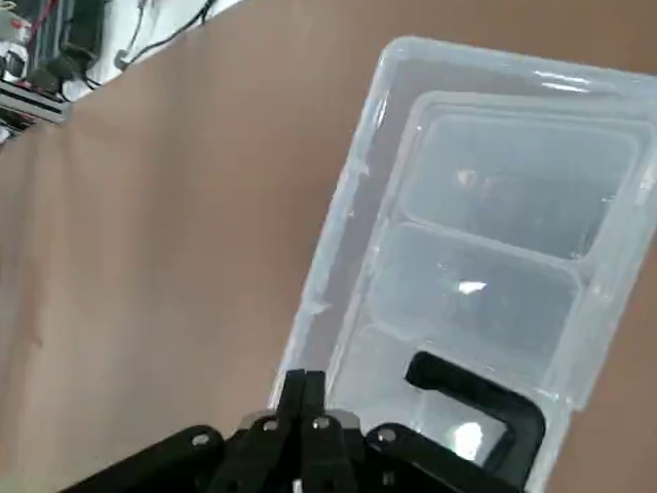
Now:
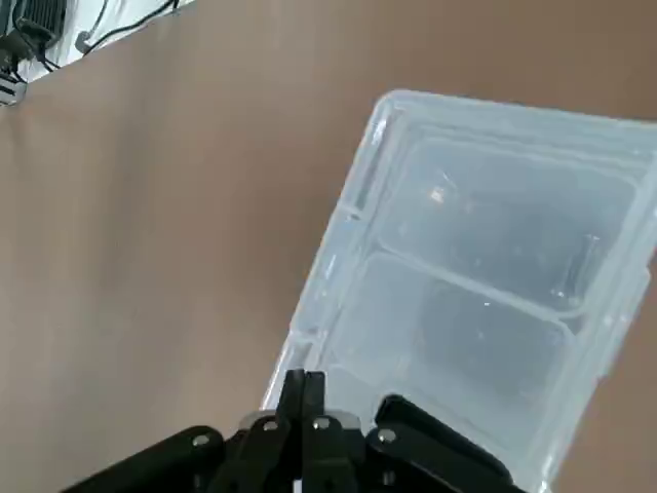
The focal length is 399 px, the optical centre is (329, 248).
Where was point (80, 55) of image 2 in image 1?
[118, 72]
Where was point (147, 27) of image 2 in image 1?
[178, 40]
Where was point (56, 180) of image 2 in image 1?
[103, 188]
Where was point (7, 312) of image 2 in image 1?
[65, 313]
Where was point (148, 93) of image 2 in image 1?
[183, 102]
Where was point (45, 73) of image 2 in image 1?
[87, 91]
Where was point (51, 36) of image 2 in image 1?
[92, 57]
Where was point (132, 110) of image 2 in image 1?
[169, 118]
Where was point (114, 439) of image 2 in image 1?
[169, 421]
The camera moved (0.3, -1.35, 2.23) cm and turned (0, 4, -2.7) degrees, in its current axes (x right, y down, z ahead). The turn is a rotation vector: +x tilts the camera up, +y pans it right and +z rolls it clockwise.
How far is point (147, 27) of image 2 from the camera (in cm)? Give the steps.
Same point in image 1: (178, 40)
Lens distortion: small
Without the rotation = (178, 40) rotated by (0, -4, 2.7) degrees = (156, 26)
Shift in x = 156 - 147 = 9 px, too small to triangulate
Depth ≈ 53.4 cm
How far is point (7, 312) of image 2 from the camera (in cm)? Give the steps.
Same point in image 1: (65, 313)
Lens distortion: small
Without the rotation = (65, 313) rotated by (0, -4, 2.7) degrees = (20, 303)
Shift in x = 20 - 7 = 13 px
Pixels from centre = 20 - 329 = -309 px
Depth = (focal length × move right - pixels from centre × move ahead) / shift = (399 × 0.3 - (-309) × 2.23) / 13 = (119.7 - (-689.07)) / 13 = 808.77 / 13 = 62.2 cm
